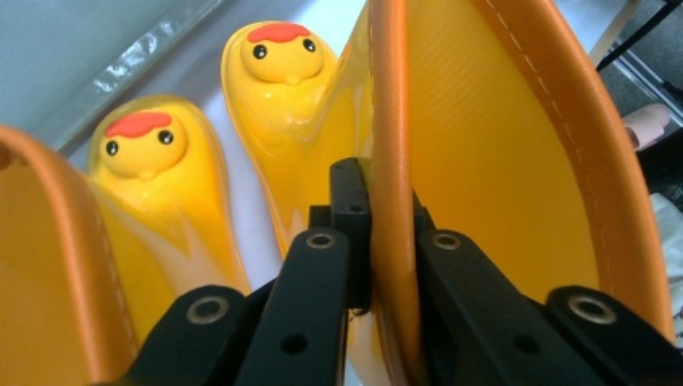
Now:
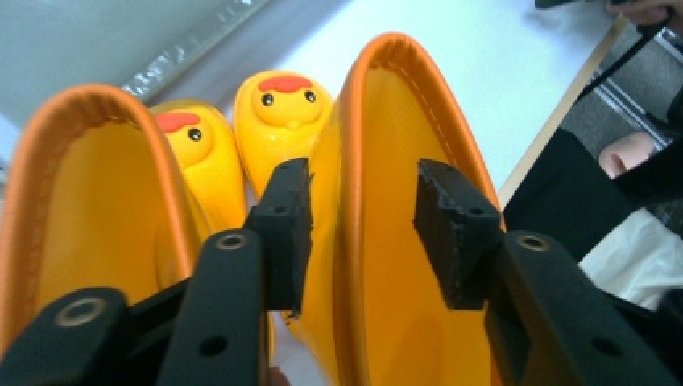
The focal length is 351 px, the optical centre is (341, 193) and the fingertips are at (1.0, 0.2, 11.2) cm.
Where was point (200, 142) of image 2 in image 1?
[171, 145]
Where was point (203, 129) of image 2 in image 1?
[175, 130]
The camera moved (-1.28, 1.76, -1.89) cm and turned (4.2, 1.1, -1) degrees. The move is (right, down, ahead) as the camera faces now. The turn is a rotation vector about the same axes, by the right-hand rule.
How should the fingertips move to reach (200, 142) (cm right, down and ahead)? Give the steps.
Match in image 1: (171, 145)
Lens distortion: small
Corrected for the turn = (171, 145) rotated by (-4.2, -1.1, 1) degrees = (165, 168)
Parallax in x = 165 − 200 = -35 px
Pixels from centre = 165 − 341 = -176 px
Depth = (focal length × move right − pixels from centre × move ahead) / parallax = (351 × (-1.28) − (-176) × (-1.89)) / (-35) = (-449.28 − 332.64) / (-35) = -781.92 / (-35) = 22.3 cm
Right of the camera = (x − centre x) × depth / focal length = (200 − 341) × 22.3 / 351 = -9.0 cm
Down from the camera = (y − centre y) × depth / focal length = (142 − 193) × 22.3 / 351 = -3.2 cm
From the fingertips = (right, down, depth) − fingertips = (-9.0, -3.2, 22.3) − (1.0, 0.2, 11.2) = (-10.0, -3.4, 11.1) cm
Is that point where the fingertips would close? no
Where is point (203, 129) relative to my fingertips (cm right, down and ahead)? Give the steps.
Match in image 1: (175, 130)
Lens distortion: small
Corrected for the turn = (175, 130) rotated by (-4.2, -1.1, 1) degrees = (169, 153)
Parallax in x = 169 − 203 = -34 px
Pixels from centre = 169 − 341 = -172 px
Depth = (focal length × move right − pixels from centre × move ahead) / parallax = (351 × (-1.28) − (-172) × (-1.89)) / (-34) = (-449.28 − 325.08) / (-34) = -774.36 / (-34) = 22.8 cm
Right of the camera = (x − centre x) × depth / focal length = (203 − 341) × 22.8 / 351 = -9.0 cm
Down from the camera = (y − centre y) × depth / focal length = (129 − 193) × 22.8 / 351 = -4.2 cm
From the fingertips = (right, down, depth) − fingertips = (-9.0, -4.2, 22.8) − (1.0, 0.2, 11.2) = (-10.0, -4.4, 11.6) cm
Is that point where the fingertips would close? no
